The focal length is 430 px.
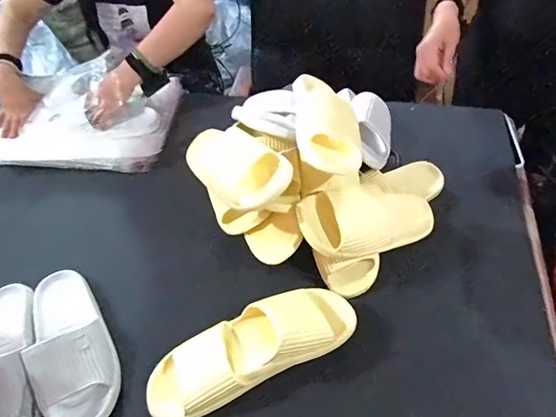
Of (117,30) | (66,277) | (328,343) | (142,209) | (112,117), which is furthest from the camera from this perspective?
(117,30)

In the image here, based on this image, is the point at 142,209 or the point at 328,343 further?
the point at 142,209

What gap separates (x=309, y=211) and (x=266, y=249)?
95 millimetres

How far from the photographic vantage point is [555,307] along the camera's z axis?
68.9 cm

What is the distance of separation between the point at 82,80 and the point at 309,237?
2.414 ft

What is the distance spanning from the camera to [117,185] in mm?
1038

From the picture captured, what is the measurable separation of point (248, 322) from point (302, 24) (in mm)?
941

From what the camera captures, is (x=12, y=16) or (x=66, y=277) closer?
(x=66, y=277)

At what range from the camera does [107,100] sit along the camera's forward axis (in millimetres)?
925

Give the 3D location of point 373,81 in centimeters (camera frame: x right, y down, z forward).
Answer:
(28.4, -37.8, 129.0)

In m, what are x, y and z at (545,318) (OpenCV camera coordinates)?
(0.405, 0.166, 0.659)

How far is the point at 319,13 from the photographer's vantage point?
1.237 m

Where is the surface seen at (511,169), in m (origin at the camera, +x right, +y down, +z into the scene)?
(0.450, -0.076, 0.841)

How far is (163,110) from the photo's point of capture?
3.313 feet

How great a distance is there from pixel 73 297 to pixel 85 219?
0.340m

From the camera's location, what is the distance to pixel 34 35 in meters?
2.213

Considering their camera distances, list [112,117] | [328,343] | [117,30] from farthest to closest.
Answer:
[117,30] > [112,117] > [328,343]

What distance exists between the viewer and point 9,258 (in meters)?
0.914

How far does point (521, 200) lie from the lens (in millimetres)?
803

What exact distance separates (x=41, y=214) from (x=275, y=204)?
2.016 feet

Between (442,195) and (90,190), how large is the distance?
77.8cm

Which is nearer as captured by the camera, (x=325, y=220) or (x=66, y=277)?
(x=325, y=220)

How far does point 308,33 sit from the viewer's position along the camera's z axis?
49.82 inches
